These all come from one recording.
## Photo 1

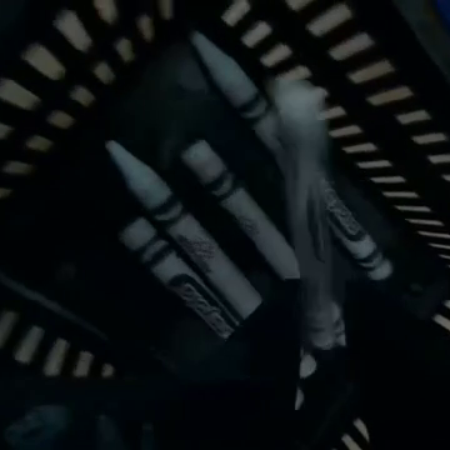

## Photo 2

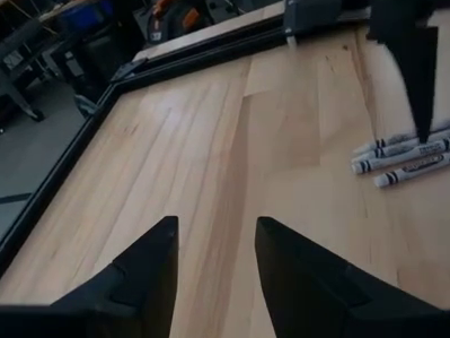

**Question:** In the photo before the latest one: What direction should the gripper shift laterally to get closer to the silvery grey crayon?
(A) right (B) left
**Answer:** (B) left

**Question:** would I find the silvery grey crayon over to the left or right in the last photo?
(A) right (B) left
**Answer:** (A) right

